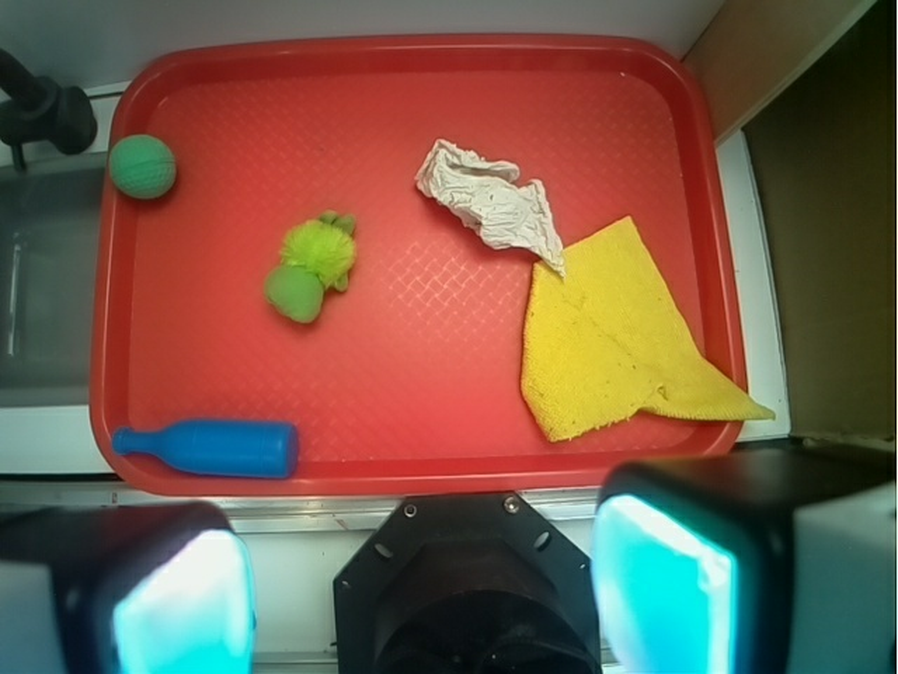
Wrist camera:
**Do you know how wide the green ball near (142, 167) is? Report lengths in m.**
Around 0.040 m, I'd say.

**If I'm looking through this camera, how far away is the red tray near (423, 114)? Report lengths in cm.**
Around 30.0 cm.

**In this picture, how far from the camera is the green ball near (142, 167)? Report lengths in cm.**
The green ball near (142, 167) sits about 27.1 cm away.

